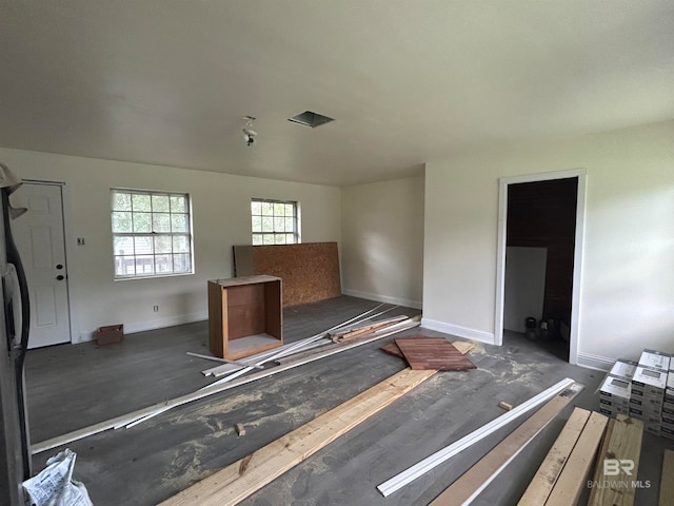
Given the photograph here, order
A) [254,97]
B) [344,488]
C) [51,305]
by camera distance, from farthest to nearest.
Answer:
[51,305]
[254,97]
[344,488]

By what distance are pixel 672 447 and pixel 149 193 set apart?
651 centimetres

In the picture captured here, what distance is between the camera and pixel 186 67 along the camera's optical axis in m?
2.08

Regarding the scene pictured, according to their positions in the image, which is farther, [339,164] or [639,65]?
[339,164]

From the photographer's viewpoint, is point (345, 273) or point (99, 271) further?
point (345, 273)

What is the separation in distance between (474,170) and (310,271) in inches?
155

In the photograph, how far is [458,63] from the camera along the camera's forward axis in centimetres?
205

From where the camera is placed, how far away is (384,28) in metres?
1.69

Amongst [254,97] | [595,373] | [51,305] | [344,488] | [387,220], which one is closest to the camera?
[344,488]

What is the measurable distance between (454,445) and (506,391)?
108cm

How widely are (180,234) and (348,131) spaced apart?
140 inches

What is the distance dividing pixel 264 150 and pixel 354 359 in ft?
9.29

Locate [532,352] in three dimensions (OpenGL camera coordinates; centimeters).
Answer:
(244, -124, -405)

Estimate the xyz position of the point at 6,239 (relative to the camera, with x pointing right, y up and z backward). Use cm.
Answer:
(-160, 6, -158)

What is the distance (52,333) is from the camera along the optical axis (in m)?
4.33

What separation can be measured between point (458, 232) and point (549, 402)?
240 cm

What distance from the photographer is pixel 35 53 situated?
1896 mm

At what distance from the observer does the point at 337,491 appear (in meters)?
1.90

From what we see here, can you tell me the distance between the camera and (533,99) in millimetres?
2596

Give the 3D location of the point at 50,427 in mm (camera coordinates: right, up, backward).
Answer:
(-2251, -1367, -2545)

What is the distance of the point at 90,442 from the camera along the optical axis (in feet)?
7.79

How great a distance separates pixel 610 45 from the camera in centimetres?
185

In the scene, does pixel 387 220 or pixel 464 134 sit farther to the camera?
pixel 387 220
